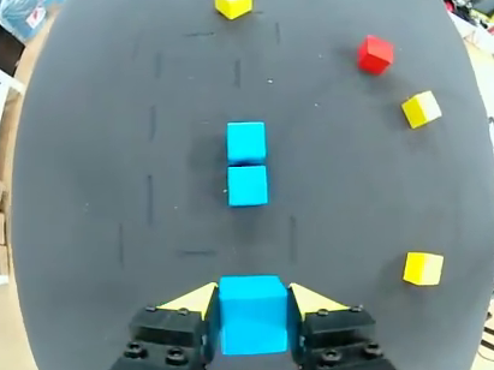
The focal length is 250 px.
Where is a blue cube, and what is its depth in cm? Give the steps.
Location: (245, 137)
Edge pixels: (247, 121), (247, 163)
Apparent size = 163 - 121 = 42 px
True size ≈ 3.5 cm
Depth = focal length × true size / apparent size = 250 × 3.5 / 42 = 20.8 cm
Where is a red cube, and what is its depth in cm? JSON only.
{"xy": [376, 53], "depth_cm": 21.6}
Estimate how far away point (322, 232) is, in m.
0.23
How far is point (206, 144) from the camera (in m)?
0.23
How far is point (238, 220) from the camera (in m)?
0.23
